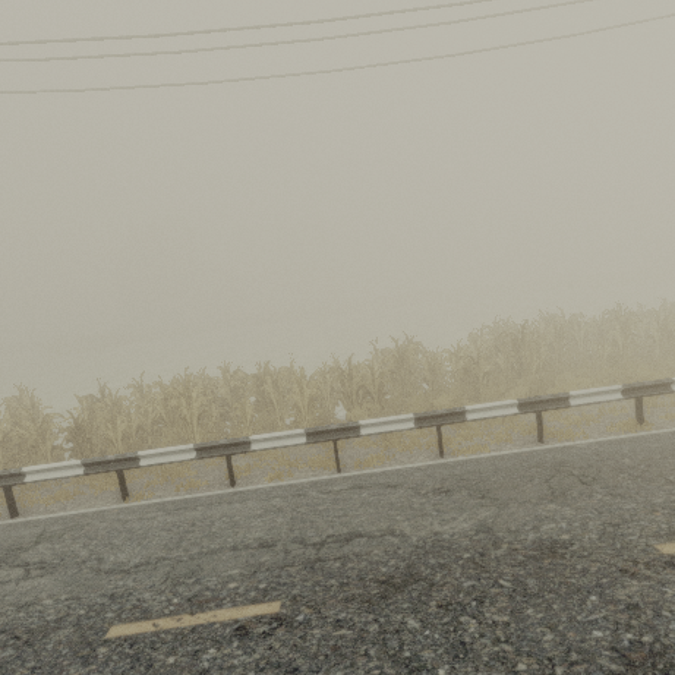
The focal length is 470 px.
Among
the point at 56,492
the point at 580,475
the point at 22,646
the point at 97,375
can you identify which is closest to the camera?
the point at 22,646

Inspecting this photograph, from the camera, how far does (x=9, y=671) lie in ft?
14.5

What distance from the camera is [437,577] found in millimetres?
4811

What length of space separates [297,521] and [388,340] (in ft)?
90.3

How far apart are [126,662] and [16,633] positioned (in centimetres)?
160

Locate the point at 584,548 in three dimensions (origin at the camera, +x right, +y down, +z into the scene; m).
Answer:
(2.77, 2.37, 4.92)

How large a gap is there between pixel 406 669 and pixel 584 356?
14.8 meters

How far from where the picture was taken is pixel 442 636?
3988 mm

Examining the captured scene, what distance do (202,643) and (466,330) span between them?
30.7 m

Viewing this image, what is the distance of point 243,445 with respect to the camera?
8610 mm

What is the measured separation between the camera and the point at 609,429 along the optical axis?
8.95 meters

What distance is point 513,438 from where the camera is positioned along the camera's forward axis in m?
9.40

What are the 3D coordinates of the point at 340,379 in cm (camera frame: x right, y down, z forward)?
(11, 114, 1201)

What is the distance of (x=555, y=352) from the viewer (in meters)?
15.0

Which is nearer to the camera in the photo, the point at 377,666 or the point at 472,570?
the point at 377,666

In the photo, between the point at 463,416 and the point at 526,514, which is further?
the point at 463,416

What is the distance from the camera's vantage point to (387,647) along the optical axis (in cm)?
396

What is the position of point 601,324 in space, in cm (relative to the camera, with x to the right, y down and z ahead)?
(964, -43, 1655)

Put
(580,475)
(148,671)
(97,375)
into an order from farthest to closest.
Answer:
(97,375) → (580,475) → (148,671)

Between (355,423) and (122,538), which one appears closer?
(122,538)
